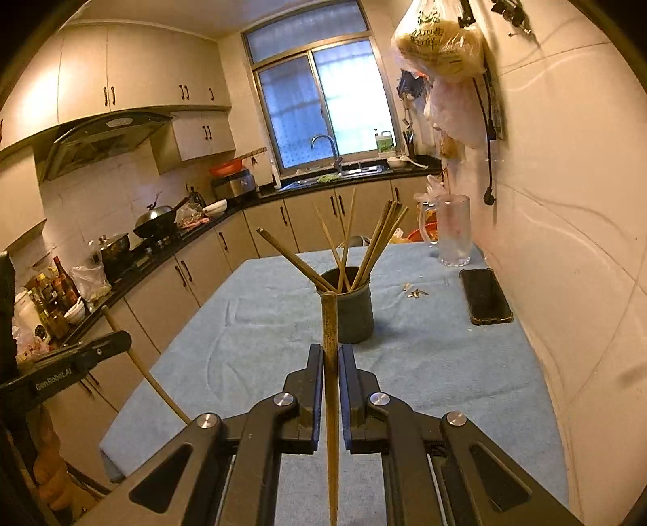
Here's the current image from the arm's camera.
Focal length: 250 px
measured depth of the spot at <376, 203>:
1.48 metres
measured depth of the spot at <378, 272>:
0.55 metres
3D distance between the spot at <227, 378> and the spot at <371, 163>:
1.89 metres
farthest of the spot at <371, 163> and the spot at <162, 147>:
the spot at <371, 163>
farther of the spot at <227, 378> and the spot at <308, 214>:
the spot at <308, 214>
measured depth of the spot at <165, 362>:
0.42 metres
